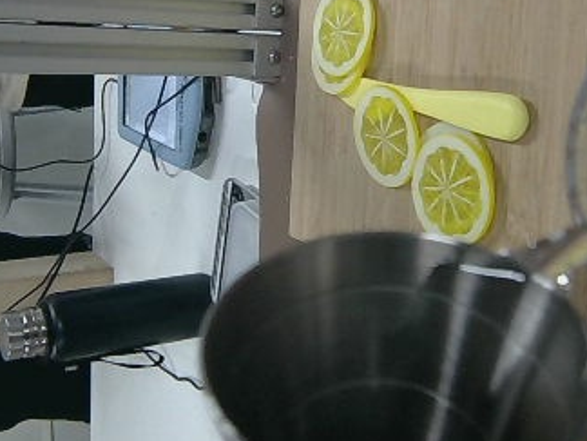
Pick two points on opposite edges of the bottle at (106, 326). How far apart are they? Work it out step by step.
Physical size ≈ 6.7 cm
Edge pixels: (100, 288), (110, 352)
Size in pixels = sqrt((110 - 100)^2 + (352 - 288)^2) = 65 px
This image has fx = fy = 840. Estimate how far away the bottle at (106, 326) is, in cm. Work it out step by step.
Depth = focal length * physical size / size in pixels = 840 * 6.7 / 65 = 86.6 cm
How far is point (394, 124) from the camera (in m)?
0.465
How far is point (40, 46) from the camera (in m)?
0.514
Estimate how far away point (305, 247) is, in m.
0.219
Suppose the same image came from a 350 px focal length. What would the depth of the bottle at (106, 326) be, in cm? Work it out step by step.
Depth = focal length * physical size / size in pixels = 350 * 6.7 / 65 = 36.1 cm
